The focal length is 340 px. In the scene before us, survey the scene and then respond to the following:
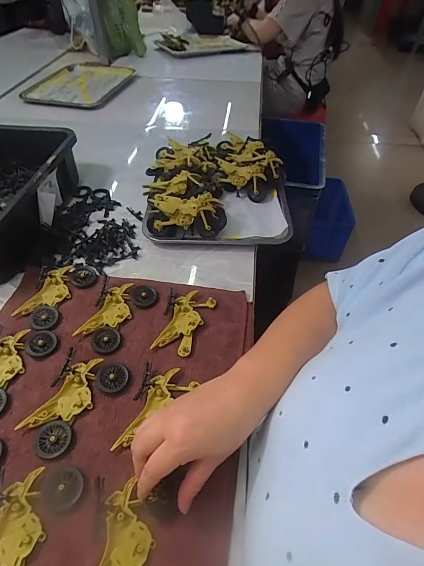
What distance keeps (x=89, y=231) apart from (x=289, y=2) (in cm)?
143.1

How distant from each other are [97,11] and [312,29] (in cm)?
92.2

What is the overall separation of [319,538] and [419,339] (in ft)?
0.464

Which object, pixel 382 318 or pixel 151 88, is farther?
pixel 151 88

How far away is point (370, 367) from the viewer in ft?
0.818

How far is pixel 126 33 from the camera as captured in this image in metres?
1.381

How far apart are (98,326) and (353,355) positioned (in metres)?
0.321

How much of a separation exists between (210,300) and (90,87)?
40.24 inches

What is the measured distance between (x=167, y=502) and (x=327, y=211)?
172.2 cm

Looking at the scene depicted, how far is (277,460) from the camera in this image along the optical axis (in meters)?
0.272

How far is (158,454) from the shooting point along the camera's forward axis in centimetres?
28.4

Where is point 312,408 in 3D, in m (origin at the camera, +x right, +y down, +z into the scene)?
(0.079, 0.100, 0.270)

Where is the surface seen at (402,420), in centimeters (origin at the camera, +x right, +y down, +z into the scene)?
(11.5, 8.3, 20.5)

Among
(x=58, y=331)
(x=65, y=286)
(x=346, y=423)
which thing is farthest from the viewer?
(x=65, y=286)

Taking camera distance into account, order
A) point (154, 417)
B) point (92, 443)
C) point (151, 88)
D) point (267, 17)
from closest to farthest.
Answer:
point (154, 417) → point (92, 443) → point (151, 88) → point (267, 17)

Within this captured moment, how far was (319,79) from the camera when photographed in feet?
5.436

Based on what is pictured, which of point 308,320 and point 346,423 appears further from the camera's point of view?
point 308,320

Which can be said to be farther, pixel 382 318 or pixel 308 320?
pixel 308 320

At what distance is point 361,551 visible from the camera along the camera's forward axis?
18.9cm

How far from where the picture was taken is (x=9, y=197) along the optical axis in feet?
2.269

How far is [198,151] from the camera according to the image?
72.2cm

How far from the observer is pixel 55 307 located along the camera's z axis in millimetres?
476

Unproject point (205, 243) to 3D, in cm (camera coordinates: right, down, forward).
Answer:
(-1.1, -6.6, 57.3)
